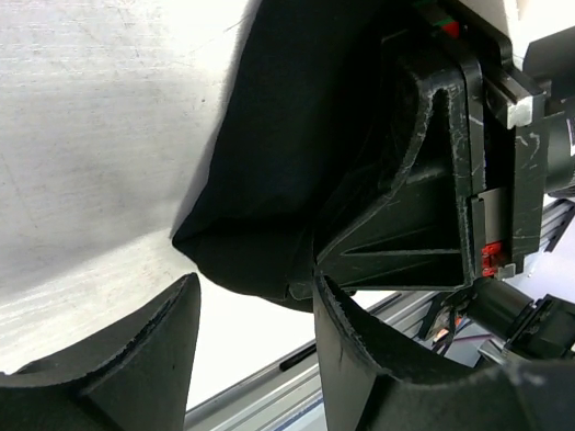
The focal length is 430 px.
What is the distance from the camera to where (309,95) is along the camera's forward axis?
17.6 centimetres

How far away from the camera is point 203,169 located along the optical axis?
0.552 feet

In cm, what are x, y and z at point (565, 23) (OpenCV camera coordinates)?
(20.4, -14.1, 32.6)

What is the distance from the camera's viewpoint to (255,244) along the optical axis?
0.186 m

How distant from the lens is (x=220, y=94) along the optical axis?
0.515ft

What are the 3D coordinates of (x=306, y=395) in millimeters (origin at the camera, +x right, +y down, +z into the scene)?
(16, 154, 364)

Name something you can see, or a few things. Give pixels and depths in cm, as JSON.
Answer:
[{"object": "underwear", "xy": [287, 162], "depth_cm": 18.6}]

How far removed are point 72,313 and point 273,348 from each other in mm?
148

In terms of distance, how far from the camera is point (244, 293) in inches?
7.59

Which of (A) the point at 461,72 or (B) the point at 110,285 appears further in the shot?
(B) the point at 110,285

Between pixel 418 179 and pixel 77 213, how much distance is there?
0.119 m

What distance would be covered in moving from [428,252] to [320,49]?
9.3cm

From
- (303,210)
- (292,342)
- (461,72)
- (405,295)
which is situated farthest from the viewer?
(405,295)

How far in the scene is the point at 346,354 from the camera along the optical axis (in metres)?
0.083

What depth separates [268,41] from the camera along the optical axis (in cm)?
15.7

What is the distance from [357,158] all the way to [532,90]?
0.250 ft

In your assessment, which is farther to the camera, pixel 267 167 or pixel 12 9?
pixel 267 167

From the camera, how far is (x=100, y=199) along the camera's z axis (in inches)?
5.68
